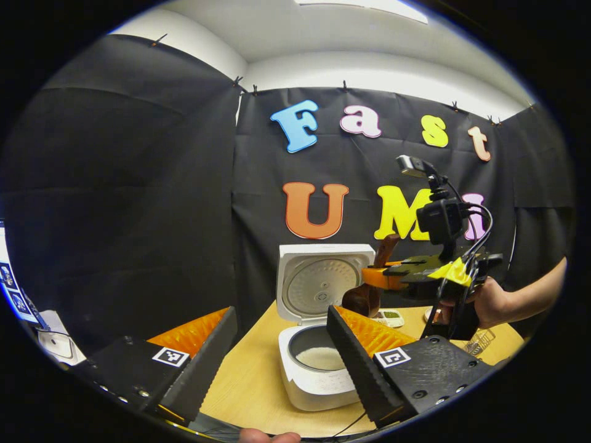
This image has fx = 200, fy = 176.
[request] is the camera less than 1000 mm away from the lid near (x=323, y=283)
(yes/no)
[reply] yes
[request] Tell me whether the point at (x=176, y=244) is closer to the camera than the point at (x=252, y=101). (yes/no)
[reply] yes
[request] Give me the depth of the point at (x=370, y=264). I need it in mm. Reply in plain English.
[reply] The camera sees the point at (x=370, y=264) at a depth of 418 mm.
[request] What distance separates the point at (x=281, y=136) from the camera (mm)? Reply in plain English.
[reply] Judging by eye, the point at (x=281, y=136) is 914 mm from the camera.
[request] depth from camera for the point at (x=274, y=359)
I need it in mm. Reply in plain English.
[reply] The point at (x=274, y=359) lies at roughly 407 mm from the camera.
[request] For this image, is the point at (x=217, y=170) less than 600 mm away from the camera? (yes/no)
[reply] no
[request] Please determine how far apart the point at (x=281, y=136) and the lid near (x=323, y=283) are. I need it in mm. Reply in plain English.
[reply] Measured point to point, the point at (x=281, y=136) and the lid near (x=323, y=283) are 828 mm apart.
